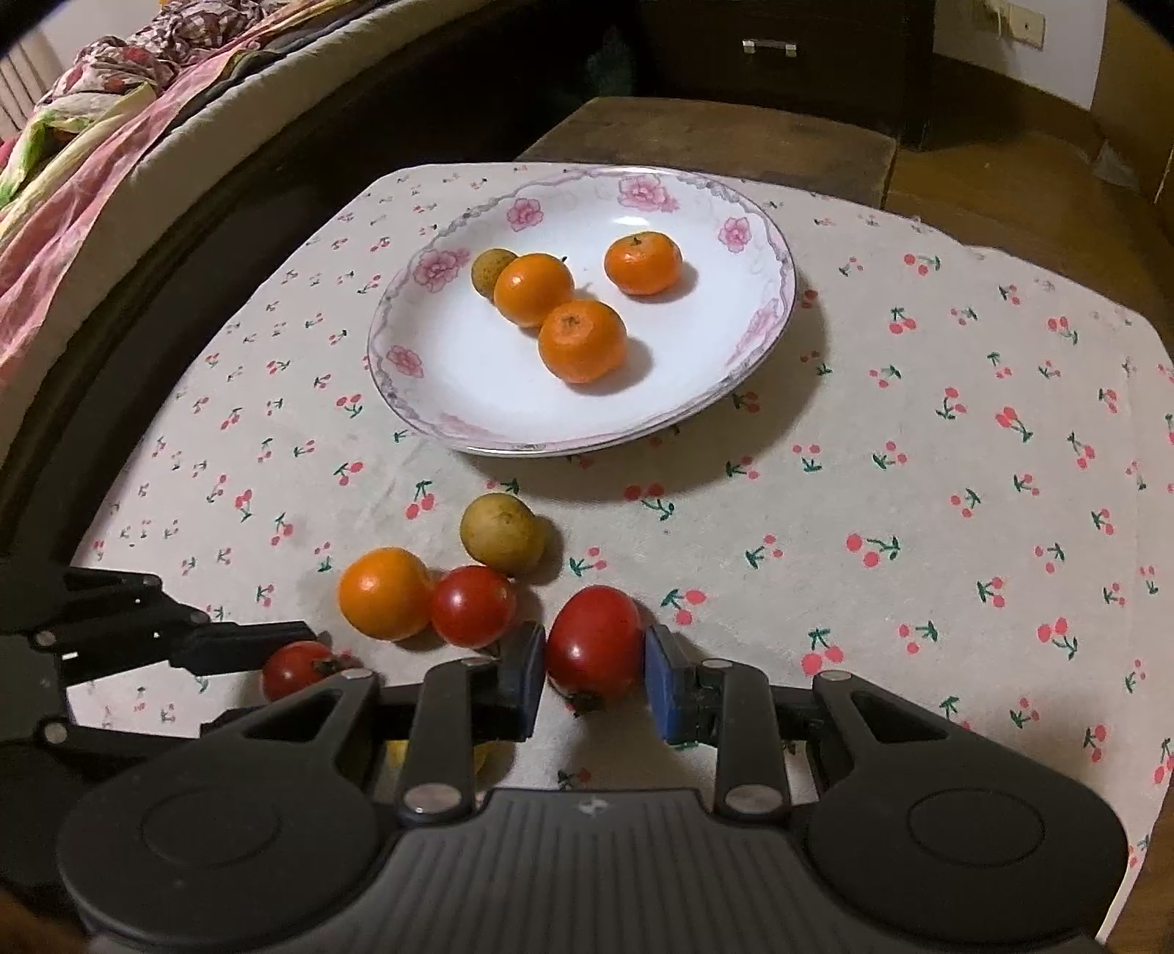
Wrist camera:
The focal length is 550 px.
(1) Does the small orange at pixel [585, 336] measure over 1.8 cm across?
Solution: Yep.
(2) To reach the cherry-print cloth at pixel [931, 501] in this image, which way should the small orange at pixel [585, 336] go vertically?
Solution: Down.
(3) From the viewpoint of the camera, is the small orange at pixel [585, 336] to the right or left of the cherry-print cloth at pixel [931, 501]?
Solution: Left.
